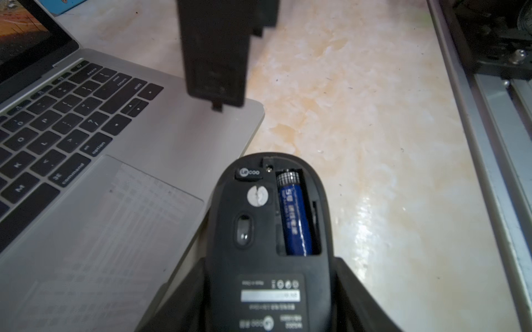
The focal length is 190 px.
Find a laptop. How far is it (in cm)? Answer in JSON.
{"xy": [117, 151], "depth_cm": 13.3}
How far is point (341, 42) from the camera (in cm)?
21.0
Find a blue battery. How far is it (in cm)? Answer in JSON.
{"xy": [298, 240], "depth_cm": 8.1}
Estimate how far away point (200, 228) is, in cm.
10.9
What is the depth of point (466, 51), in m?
0.183
